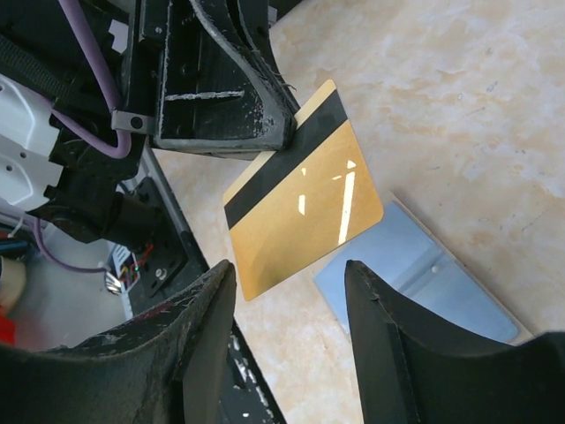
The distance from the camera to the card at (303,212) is 0.14 m.
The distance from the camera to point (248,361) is 0.35 m.
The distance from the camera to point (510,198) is 0.26 m.
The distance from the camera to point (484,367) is 0.04 m.
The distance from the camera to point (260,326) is 0.36 m.
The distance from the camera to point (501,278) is 0.25 m.
